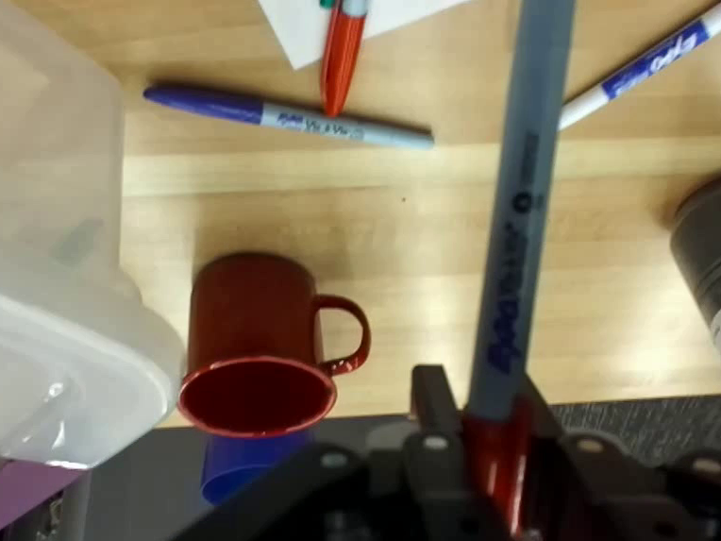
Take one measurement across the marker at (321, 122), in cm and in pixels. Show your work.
Real size ≈ 14.8 cm
Edges: (145, 91), (433, 143)
Size in the image = √((433 - 145)² + (143 - 91)²) = 293 px
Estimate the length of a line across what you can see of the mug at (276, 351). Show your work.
Real size ≈ 11.0 cm
Edges: (266, 436), (288, 259)
Size in the image = √((288 - 266)² + (436 - 259)²) = 178 px
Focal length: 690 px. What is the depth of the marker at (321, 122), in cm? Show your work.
Distance = focal length · real size / size in the image = 690 · 14.8 / 293 = 34.9 cm
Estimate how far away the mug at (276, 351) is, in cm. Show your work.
Distance = focal length · real size / size in the image = 690 · 11.0 / 178 = 42.6 cm
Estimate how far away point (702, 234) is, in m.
0.403
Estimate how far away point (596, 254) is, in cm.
46.9
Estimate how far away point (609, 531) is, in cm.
9.8
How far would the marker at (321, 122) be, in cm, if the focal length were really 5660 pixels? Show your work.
Distance = focal length · real size / size in the image = 5660 · 14.8 / 293 = 285.9 cm
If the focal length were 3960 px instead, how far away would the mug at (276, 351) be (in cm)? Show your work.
Distance = focal length · real size / size in the image = 3960 · 11.0 / 178 = 244.7 cm
